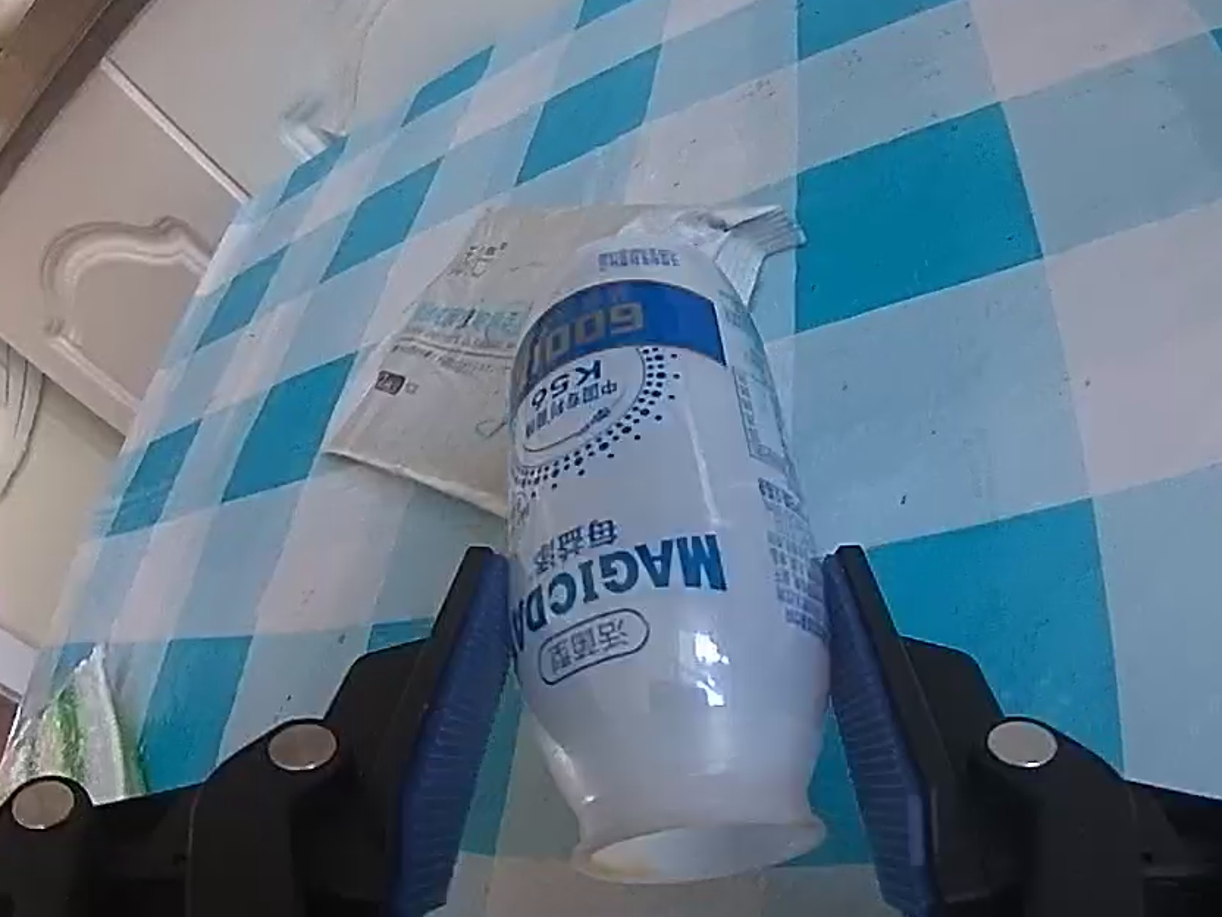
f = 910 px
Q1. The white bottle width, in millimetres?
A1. roughly 38 mm

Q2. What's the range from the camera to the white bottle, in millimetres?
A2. roughly 102 mm

